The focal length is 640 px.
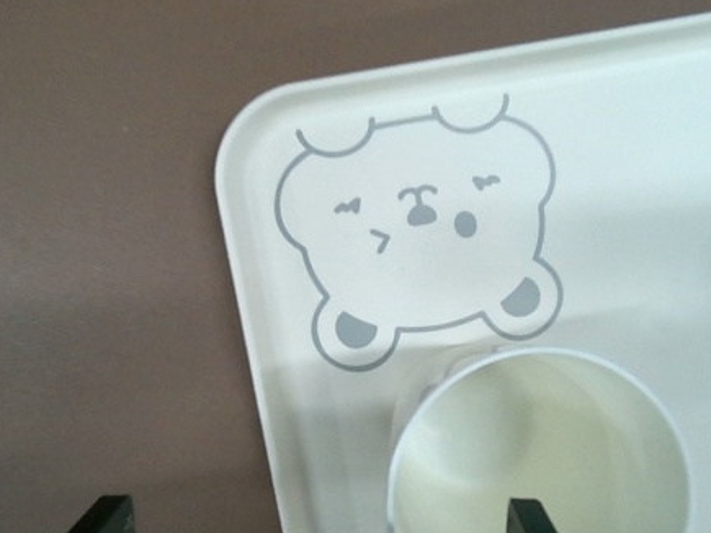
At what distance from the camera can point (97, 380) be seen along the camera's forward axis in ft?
0.762

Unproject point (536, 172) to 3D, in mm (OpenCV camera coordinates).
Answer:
(67, -34, 234)

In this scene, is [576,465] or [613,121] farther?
[613,121]

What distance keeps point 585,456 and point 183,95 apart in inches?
7.52

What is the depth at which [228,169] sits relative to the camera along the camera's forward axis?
0.222m

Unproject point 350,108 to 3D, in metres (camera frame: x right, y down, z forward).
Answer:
(-0.002, -0.057, 0.232)

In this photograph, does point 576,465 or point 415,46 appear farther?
point 415,46

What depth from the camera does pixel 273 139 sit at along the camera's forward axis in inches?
9.07

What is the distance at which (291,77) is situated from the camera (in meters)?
0.234

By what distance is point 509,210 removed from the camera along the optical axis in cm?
23.4

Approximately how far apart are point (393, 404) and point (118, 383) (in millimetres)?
102

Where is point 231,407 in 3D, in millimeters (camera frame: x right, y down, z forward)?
(-46, 53, 233)

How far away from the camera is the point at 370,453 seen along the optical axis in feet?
0.760

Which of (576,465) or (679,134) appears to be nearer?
(576,465)

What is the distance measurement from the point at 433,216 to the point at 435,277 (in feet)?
0.073

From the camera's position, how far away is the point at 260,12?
0.234 m

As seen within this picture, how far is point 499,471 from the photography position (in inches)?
9.13

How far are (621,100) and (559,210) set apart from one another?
1.83 inches

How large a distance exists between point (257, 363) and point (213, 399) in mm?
25

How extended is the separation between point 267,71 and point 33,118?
87 mm

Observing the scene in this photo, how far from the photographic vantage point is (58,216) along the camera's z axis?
0.761 ft
